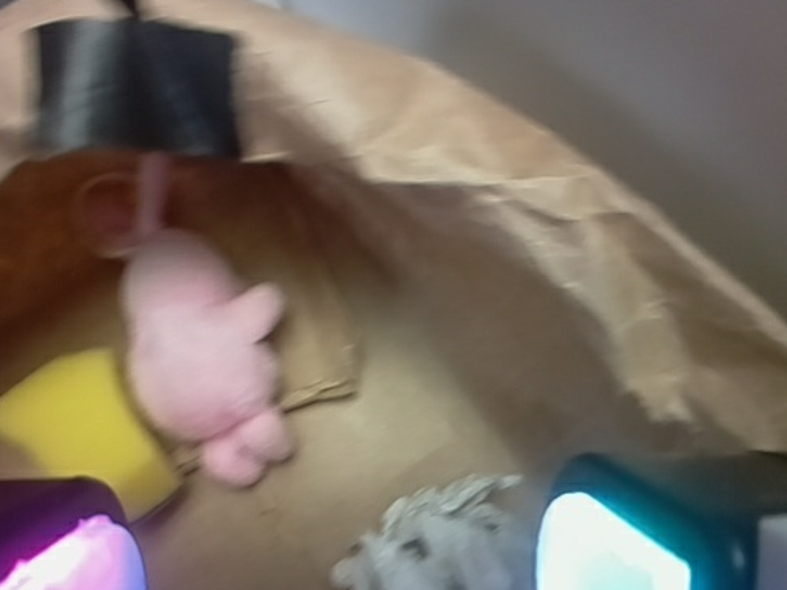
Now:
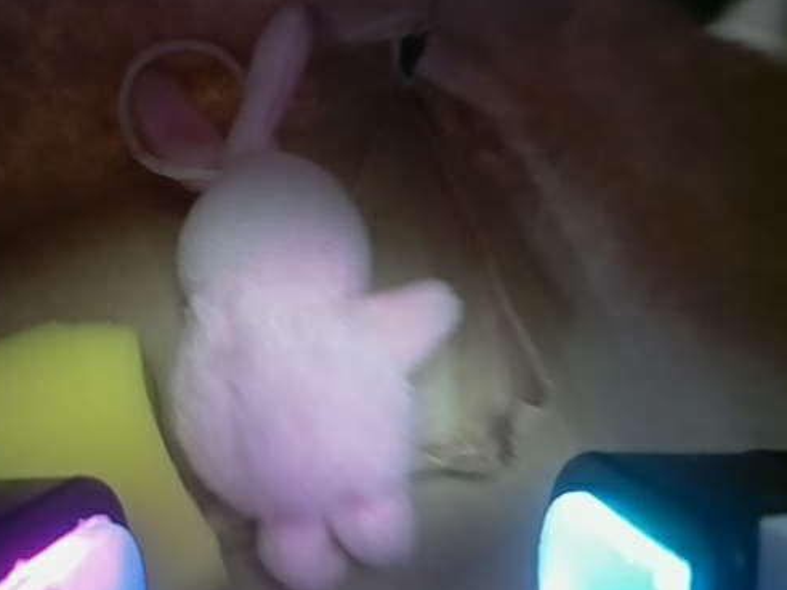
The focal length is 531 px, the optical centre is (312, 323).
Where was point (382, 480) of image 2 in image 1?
[247, 404]
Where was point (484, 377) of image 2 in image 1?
[338, 335]
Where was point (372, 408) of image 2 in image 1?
[229, 364]
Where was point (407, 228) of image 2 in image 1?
[277, 249]
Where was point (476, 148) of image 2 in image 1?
[313, 184]
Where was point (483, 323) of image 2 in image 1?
[333, 300]
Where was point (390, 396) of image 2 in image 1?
[238, 356]
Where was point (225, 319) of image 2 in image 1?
[146, 333]
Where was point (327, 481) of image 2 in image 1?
[217, 410]
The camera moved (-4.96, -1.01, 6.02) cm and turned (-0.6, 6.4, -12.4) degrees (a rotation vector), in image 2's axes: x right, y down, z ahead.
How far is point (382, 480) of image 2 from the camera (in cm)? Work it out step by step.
Match in image 1: (247, 404)
Lens distortion: small
With the camera's turn undone = (247, 404) rotated by (0.6, -6.4, 12.4) degrees = (171, 377)
Parallax in x = 171 − 382 = -211 px
Pixels from centre = 171 − 312 = -141 px
Depth = (focal length × move right − pixels from centre × move ahead) / parallax = (531 × (-4.96) − (-141) × 6.02) / (-211) = (-2633.76 − (-848.82)) / (-211) = -1784.94 / (-211) = 8.5 cm
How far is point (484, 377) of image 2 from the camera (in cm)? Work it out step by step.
Match in image 1: (338, 335)
Lens distortion: small
With the camera's turn undone = (338, 335) rotated by (0.6, -6.4, 12.4) degrees = (276, 328)
Parallax in x = 276 − 484 = -208 px
Pixels from centre = 276 − 312 = -36 px
Depth = (focal length × move right − pixels from centre × move ahead) / parallax = (531 × (-4.96) − (-36) × 6.02) / (-208) = (-2633.76 − (-216.72)) / (-208) = -2417.04 / (-208) = 11.6 cm
